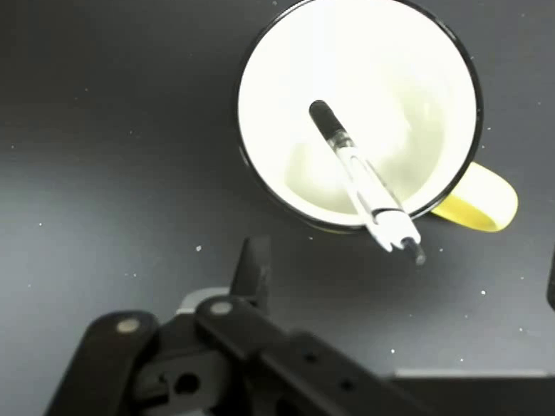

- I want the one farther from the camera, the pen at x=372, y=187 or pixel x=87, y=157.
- pixel x=87, y=157
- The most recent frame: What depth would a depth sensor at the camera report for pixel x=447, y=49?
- 7.4 inches
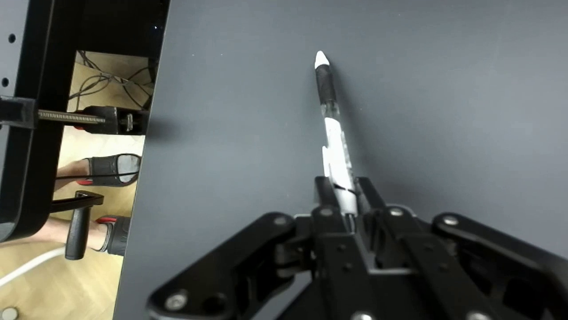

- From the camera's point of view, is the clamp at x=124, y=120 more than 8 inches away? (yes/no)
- yes
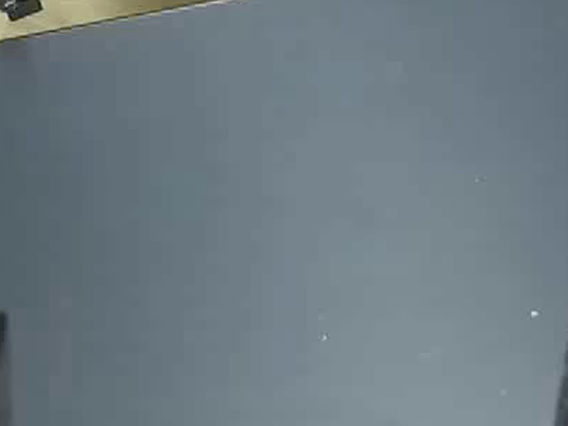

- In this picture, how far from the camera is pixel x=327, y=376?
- 25.8 inches
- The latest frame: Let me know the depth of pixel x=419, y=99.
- 24.1 inches
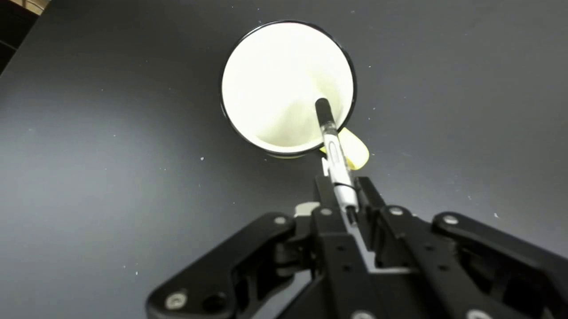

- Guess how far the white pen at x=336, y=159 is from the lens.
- 6.8 inches
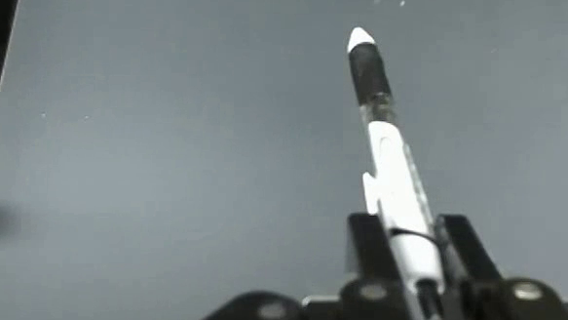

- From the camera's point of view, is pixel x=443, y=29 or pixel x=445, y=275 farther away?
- pixel x=443, y=29
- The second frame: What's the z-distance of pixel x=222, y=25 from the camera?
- 10.0 inches
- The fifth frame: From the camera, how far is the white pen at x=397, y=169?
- 7.0 inches
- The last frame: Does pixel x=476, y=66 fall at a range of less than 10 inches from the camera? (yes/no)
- no
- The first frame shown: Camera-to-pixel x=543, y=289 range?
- 10.4 inches
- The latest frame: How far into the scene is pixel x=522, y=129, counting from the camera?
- 14.2 inches
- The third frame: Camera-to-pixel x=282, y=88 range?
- 24.3 inches
